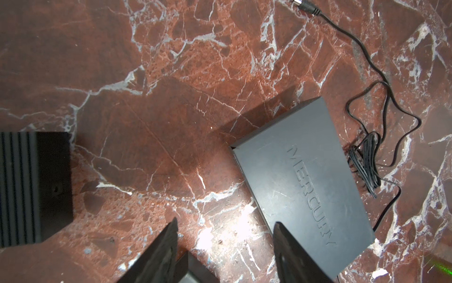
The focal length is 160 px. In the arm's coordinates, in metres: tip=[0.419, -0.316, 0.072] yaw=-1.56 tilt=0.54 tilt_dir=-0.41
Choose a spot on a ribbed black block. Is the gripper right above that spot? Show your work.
Ribbed black block: at (49, 210)
Spot straight below the gripper: (208, 199)
Offset right in the image ≈ -0.109 m
Offset up in the image ≈ 0.008 m, after correcting for the viewing angle (in raw pixels, the point is below the landing spot)
Image right, in the arm's axes = (cos(yaw), sin(yaw)) = (cos(-1.56), sin(-1.56)) = (0.011, -1.000)
Image up, in the arm's axes = (-sin(yaw), cos(yaw)) = (1.000, 0.011)
Move = offset right × image right + offset up × image up = -0.109 × (0.011, -1.000) + 0.008 × (1.000, 0.011) = (0.007, 0.109) m
New position = tip + move = (0.419, -0.316) + (0.007, 0.109) = (0.426, -0.207) m
Distance to move = √(0.007² + 0.109²) = 0.109 m
Lined up (within 0.02 m)? 0.109 ≥ 0.02, so no
